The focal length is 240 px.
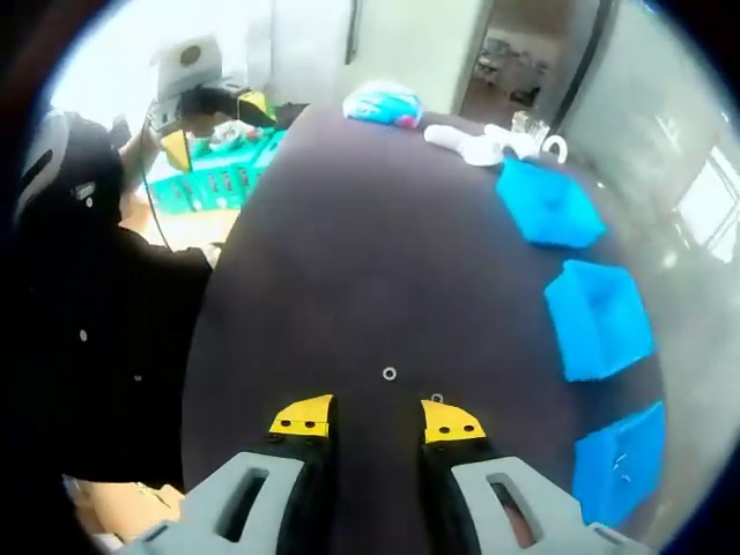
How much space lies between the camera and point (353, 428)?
0.151 metres

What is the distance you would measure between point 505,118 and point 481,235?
1444mm

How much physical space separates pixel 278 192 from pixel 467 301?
241 mm

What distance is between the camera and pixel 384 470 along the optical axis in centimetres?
13.7

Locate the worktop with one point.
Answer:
(347, 231)

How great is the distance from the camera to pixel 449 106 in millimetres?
1255

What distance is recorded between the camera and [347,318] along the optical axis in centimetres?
19.2

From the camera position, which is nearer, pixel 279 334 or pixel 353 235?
pixel 279 334

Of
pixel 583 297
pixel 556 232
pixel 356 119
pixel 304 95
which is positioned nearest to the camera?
pixel 583 297

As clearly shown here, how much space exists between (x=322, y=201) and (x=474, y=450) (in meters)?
0.261

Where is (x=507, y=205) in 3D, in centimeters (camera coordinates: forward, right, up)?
(30.1, 17.4, 11.3)

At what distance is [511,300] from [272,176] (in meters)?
0.319

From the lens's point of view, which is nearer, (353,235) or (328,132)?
(353,235)

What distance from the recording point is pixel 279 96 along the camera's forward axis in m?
1.240

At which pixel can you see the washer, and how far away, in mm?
(390, 374), 174 mm

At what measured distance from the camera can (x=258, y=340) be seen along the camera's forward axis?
172mm

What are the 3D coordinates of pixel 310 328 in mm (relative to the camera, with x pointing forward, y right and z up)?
(183, -56, -34)

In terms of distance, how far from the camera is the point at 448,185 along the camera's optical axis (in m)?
0.301

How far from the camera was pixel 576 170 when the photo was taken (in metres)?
0.477
